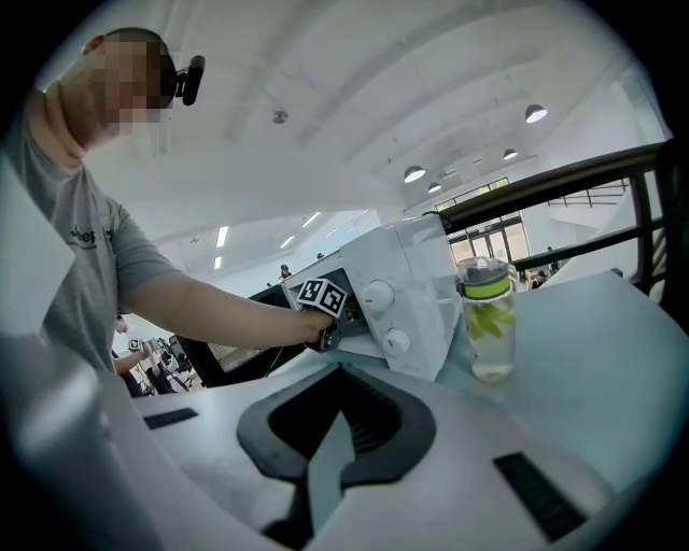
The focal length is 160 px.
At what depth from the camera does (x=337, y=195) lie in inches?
130.59

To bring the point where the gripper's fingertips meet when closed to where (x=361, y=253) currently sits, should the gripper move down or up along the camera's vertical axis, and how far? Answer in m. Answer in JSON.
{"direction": "up", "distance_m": 0.087}

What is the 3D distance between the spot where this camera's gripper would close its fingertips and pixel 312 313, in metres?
0.251

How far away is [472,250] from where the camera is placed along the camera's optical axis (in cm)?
527.6

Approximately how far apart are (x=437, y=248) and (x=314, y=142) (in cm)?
352.0

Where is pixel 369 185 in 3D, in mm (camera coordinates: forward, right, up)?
(4203, 679, 2648)

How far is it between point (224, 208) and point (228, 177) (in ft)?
1.742

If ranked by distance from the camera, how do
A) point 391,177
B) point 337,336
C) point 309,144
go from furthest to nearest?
point 391,177 > point 309,144 > point 337,336

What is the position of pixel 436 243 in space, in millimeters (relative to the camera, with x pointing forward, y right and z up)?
(290, 177, 69)

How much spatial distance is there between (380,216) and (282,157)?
3223 millimetres

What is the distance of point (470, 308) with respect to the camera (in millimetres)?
172

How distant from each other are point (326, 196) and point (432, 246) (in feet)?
10.909

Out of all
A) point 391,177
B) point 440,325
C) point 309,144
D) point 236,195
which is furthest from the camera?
point 391,177

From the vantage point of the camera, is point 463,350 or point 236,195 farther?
point 236,195

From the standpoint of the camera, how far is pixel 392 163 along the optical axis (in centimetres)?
379.6

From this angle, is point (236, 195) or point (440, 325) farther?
point (236, 195)

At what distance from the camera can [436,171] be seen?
14.221 ft

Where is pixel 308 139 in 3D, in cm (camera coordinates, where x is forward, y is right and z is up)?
(245.0, -69.7, 261.7)

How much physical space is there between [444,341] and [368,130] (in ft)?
12.910

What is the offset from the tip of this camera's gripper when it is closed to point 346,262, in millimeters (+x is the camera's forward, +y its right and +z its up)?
(131, 8, 78)

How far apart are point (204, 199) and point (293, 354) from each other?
2.429m

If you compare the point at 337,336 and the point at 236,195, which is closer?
the point at 337,336

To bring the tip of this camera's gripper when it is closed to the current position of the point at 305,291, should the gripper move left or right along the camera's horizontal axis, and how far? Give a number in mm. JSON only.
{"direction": "left", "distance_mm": 84}

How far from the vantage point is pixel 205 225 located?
5.379 ft

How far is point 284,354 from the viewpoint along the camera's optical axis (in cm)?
46.1

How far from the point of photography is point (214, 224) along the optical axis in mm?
1735

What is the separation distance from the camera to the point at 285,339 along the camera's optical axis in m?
0.305
